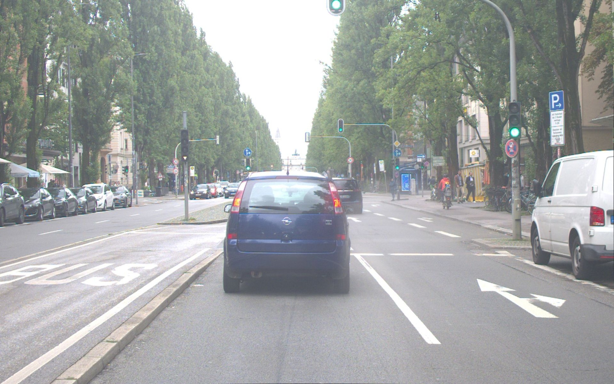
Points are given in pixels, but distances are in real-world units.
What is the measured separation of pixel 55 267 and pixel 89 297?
494 cm

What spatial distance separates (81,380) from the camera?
25.5 ft

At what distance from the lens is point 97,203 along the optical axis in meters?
58.1

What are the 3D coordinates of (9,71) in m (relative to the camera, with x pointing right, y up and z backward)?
(-14.67, 5.73, -54.36)

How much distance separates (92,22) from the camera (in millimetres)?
69685

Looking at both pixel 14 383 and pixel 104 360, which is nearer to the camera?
pixel 14 383

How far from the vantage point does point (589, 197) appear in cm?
1660

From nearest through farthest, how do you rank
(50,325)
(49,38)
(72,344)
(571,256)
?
(72,344), (50,325), (571,256), (49,38)

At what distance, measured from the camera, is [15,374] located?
7.86 metres

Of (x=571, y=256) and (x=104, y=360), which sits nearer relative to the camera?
(x=104, y=360)

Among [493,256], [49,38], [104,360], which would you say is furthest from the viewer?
[49,38]

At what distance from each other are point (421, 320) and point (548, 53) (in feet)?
108

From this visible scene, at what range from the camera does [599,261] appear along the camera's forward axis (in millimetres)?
16050

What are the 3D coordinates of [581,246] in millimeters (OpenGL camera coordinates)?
(4303, -896, -17040)

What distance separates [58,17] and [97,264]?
54.1m

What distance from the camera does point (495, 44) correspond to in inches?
1812

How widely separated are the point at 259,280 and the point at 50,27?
184ft

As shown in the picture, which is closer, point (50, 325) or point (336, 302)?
point (50, 325)

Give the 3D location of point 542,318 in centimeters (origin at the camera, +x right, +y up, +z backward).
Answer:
(258, -141, -1194)

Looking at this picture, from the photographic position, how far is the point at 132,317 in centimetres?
1105

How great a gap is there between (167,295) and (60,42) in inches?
2393

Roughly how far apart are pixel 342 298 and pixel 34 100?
50.8 meters

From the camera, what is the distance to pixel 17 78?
55928 mm
